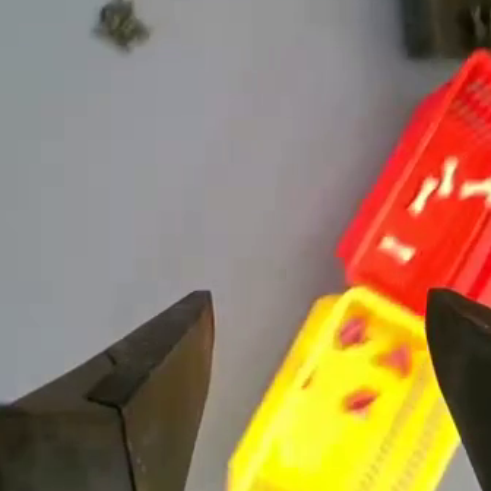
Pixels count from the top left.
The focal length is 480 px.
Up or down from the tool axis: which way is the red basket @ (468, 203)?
Down.
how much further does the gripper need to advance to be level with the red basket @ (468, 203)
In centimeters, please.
Roughly 23.2 cm.
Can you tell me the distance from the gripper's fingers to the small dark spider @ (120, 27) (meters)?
Roughly 0.237 m.
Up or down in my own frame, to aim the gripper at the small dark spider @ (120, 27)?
Up.
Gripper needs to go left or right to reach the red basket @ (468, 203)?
Right.
